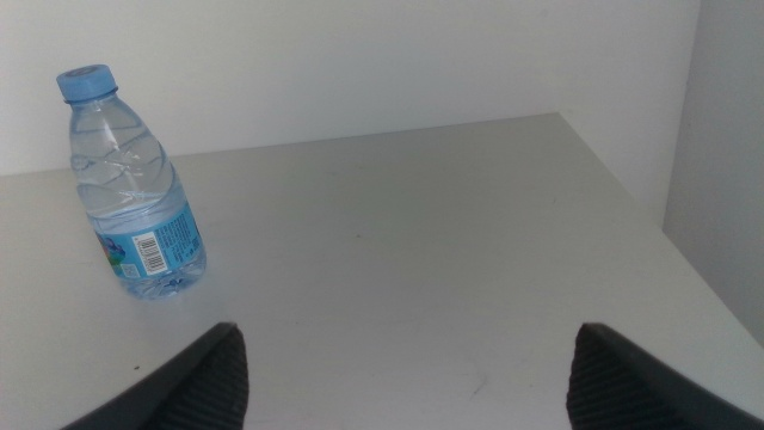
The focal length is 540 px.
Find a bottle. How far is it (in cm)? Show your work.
Position in the image: (131, 192)
Edge pixels: (78, 68), (174, 293)
Apparent span = √((174 − 78)² + (293 − 68)²) = 245 px
True span ≈ 16.5 cm
Distance from the camera = focal length × true span / apparent span = 540 × 16.5 / 245 = 36.4 cm
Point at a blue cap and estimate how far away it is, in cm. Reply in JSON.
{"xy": [86, 83], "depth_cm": 33.1}
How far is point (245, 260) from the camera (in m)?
0.432
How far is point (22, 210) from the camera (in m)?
0.551
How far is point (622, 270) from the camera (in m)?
0.375
